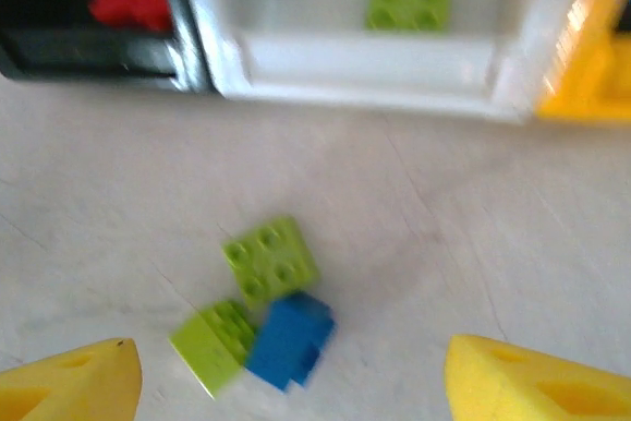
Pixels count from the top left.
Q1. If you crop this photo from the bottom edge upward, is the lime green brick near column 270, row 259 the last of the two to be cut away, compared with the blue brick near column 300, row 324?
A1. Yes

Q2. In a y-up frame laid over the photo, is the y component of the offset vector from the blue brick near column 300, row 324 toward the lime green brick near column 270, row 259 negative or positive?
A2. Positive

